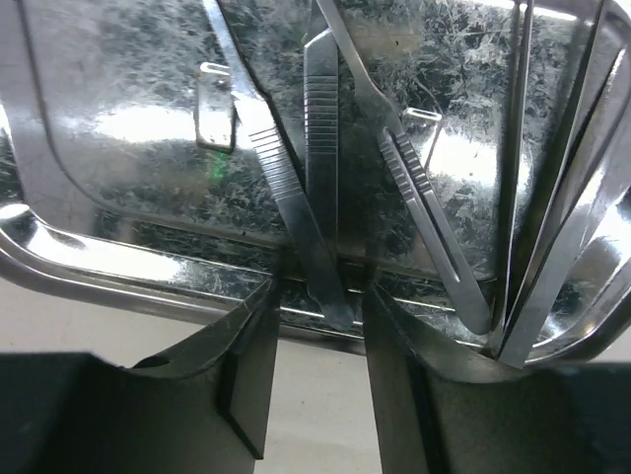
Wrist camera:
1. Quick sanity check: the spot at pixel (264, 161) more than 9 centimetres out from the camera?
yes
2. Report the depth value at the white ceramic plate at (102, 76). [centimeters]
can't see any white ceramic plate
3. In this photo, does the spot at pixel (395, 84) lie less than 9 centimetres from the point the shot was taken from?
no
4. Locate a ribbed instrument and estimate the distance from the camera (centimeters).
(320, 148), 11.9 centimetres
